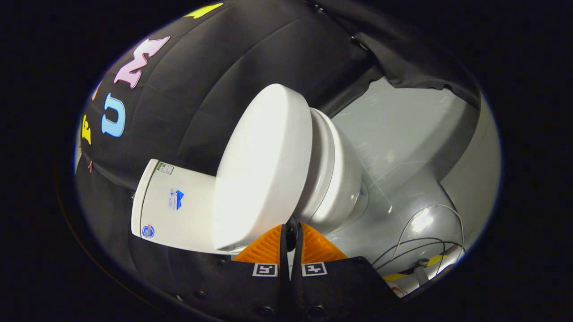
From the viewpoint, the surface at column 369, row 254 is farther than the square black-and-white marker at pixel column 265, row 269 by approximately 0.315 metres.
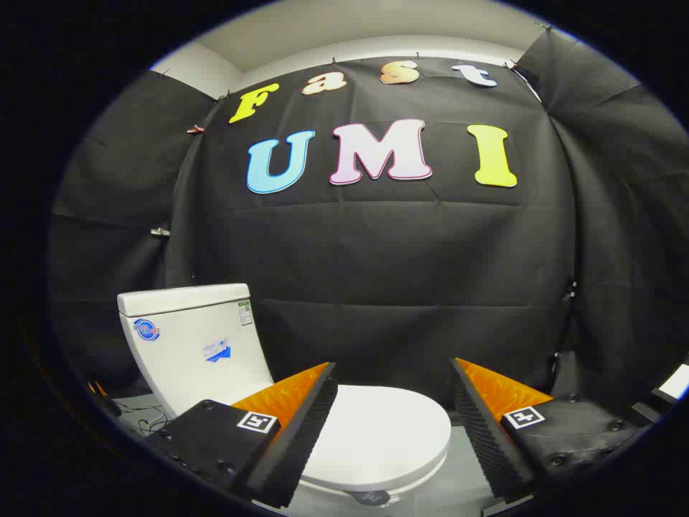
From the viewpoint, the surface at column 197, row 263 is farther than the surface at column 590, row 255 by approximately 0.483 metres.
